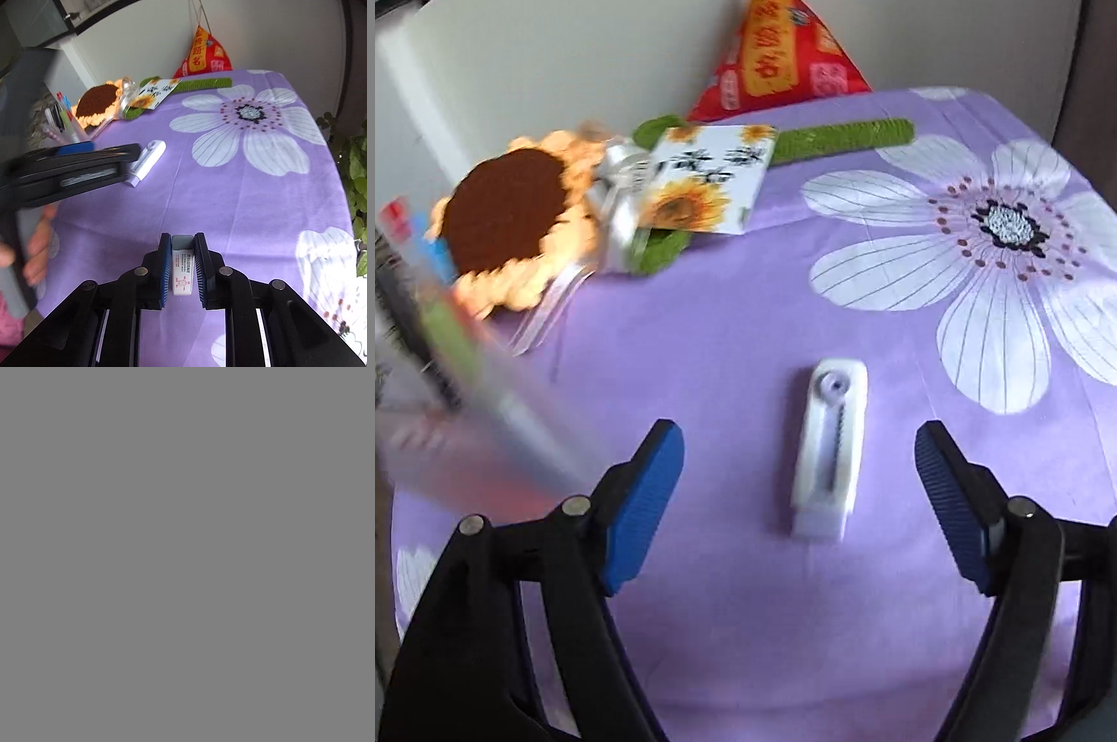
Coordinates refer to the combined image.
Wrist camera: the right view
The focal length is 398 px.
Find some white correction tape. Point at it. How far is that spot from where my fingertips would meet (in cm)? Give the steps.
Where the fingertips would meet: at (803, 427), depth ≈ 13.1 cm
White correction tape: at (827, 448), depth ≈ 15.0 cm
Forward = object depth - fingertip depth = 15.0 - 13.1 = 1.9 cm
Right of the fingertips ≈ 0.9 cm
Down from the fingertips ≈ 1.4 cm
Distance = sqrt(forward^2 + right^2 + down^2) = sqrt(1.9^2 + 0.9^2 + 1.4^2) = 2.5 cm
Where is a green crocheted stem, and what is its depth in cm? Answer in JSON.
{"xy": [842, 138], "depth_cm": 27.2}
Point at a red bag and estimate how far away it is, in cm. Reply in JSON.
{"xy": [784, 54], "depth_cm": 34.7}
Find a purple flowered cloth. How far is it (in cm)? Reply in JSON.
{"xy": [738, 303], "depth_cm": 21.2}
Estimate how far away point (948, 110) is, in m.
0.315
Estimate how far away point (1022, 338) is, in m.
0.182
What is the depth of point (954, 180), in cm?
25.4
